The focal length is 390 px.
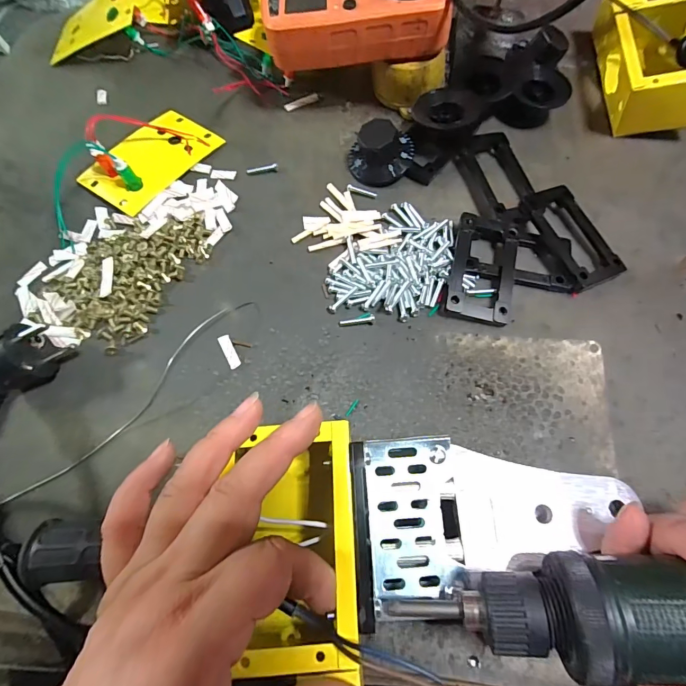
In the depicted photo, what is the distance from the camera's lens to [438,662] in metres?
0.187

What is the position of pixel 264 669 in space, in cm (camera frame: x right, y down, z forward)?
(-3.0, 12.9, 15.6)

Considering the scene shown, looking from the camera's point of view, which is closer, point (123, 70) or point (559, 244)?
point (559, 244)

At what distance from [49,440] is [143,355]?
67mm

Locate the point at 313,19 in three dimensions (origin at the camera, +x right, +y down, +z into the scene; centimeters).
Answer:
(-1.9, -21.7, 26.0)

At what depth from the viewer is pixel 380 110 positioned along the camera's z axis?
31.9 centimetres

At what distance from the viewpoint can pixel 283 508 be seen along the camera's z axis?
213 millimetres

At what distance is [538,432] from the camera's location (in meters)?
0.218

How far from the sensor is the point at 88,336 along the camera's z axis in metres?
0.257

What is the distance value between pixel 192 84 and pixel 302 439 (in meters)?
0.332

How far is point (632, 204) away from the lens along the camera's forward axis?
0.943 ft

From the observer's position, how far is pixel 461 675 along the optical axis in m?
0.184

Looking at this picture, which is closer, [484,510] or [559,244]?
[484,510]

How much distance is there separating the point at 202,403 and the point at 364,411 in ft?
0.319

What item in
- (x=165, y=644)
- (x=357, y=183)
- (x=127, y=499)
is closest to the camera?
(x=165, y=644)

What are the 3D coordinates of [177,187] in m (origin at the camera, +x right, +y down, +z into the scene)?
(-0.121, -0.115, 0.292)

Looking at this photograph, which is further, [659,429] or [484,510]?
[659,429]

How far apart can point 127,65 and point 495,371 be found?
0.403 metres

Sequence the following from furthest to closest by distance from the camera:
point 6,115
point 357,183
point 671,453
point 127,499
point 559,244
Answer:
1. point 6,115
2. point 357,183
3. point 559,244
4. point 671,453
5. point 127,499

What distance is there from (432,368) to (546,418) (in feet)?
0.233

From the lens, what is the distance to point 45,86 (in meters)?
0.341

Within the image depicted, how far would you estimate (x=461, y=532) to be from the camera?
0.183m

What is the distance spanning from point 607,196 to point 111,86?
420 mm
